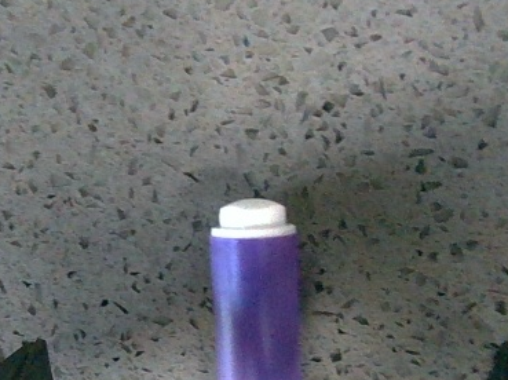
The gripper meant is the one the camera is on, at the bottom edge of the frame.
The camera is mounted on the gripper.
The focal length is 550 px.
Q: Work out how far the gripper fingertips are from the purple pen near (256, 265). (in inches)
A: 0.7 inches
